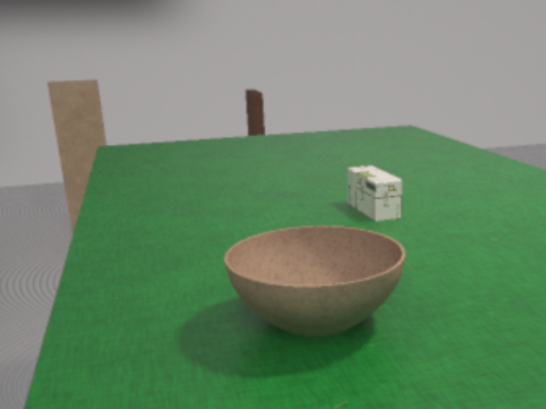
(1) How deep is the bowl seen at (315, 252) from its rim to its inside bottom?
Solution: 0.052 m
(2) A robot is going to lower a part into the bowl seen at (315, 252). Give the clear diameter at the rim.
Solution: 0.129 m
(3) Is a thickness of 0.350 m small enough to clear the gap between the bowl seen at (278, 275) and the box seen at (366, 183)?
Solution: no
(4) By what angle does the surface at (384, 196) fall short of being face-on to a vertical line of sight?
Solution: 90°
